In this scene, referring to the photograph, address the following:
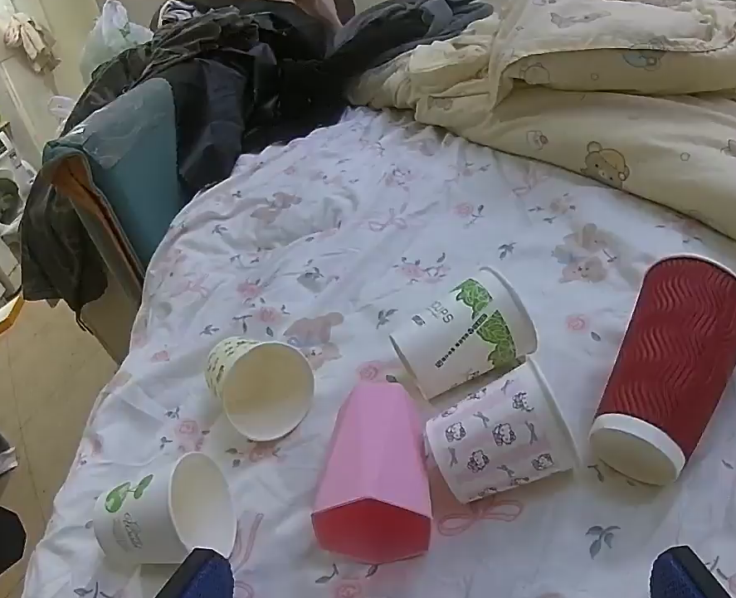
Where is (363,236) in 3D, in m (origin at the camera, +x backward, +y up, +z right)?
(-0.537, 0.066, -0.005)

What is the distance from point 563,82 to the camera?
0.512m

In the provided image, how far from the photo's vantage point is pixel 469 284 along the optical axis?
33.7 centimetres

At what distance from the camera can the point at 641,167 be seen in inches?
17.26

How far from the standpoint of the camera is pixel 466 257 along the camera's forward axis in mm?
474

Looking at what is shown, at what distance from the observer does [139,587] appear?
11.08 inches

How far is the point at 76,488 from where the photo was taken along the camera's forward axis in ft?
1.099

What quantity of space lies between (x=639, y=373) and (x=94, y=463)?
39.9 cm

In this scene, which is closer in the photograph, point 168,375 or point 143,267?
point 168,375

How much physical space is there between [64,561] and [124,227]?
0.424 meters

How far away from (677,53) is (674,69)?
0.064 feet

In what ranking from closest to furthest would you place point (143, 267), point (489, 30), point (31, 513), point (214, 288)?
point (214, 288)
point (143, 267)
point (489, 30)
point (31, 513)

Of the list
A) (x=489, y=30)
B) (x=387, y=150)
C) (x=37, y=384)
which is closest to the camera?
(x=387, y=150)

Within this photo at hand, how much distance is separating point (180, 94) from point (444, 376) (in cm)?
70.6

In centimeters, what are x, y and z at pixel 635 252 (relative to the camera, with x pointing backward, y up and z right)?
(-39.4, 4.8, 22.3)

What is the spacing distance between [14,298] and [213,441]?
8.305 feet

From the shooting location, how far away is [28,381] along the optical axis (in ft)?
5.179

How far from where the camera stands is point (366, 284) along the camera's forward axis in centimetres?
47.1

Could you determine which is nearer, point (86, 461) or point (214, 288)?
point (86, 461)

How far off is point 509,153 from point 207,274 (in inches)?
15.34

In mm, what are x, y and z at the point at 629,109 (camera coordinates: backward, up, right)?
(-475, 219, 267)

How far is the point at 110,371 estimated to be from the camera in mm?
1402

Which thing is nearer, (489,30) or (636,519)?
(636,519)
